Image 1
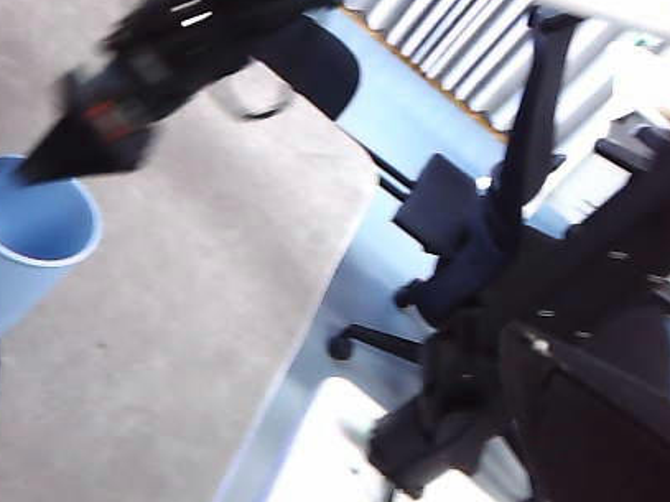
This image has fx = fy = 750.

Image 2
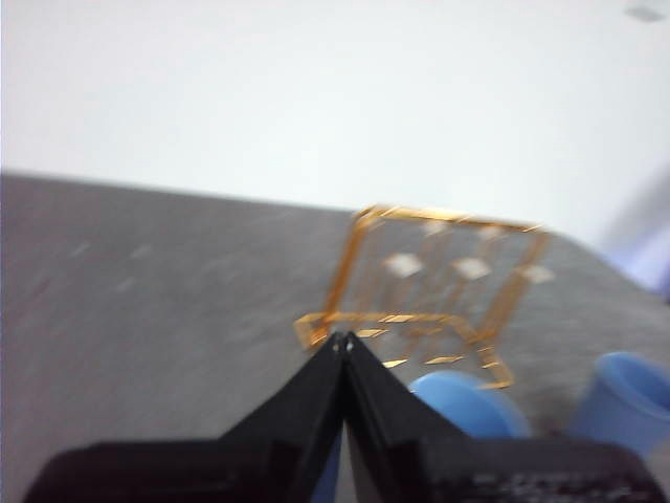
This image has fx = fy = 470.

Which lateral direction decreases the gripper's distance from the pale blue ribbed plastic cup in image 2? right
